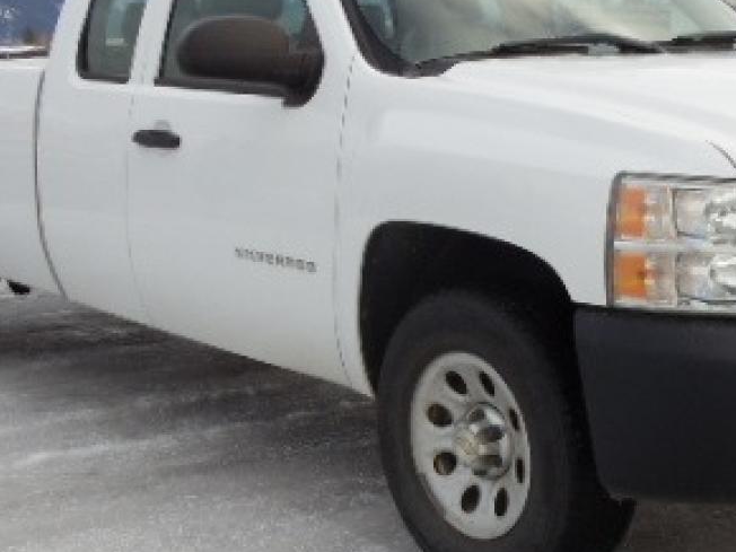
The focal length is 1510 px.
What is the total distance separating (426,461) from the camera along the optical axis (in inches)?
166

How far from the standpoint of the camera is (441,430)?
4.18 m

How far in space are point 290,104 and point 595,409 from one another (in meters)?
1.50

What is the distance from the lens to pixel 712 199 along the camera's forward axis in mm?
3435

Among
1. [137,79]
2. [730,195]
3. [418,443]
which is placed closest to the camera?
[730,195]

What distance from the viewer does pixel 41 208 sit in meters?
5.91

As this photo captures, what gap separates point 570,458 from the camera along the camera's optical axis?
373 cm

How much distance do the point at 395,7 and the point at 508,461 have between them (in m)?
1.47

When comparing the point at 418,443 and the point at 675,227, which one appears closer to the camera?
the point at 675,227

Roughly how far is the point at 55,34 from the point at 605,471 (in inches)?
128

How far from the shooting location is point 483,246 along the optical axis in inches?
158

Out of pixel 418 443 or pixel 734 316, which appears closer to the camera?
pixel 734 316

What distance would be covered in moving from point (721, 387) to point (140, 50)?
2781mm

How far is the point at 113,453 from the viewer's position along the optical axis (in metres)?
5.57

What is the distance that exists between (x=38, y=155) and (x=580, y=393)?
9.39 feet

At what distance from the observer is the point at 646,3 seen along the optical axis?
203 inches

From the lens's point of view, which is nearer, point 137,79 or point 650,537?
point 650,537

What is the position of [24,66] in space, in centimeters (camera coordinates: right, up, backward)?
(-137, 83, -612)

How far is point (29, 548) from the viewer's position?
456 cm

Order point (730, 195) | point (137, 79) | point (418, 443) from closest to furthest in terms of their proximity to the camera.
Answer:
point (730, 195), point (418, 443), point (137, 79)

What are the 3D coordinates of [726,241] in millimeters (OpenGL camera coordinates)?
(824, 81, -3441)

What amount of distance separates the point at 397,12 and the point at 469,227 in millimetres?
979

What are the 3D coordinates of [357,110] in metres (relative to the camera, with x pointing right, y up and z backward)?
(-0.03, 0.47, -4.35)
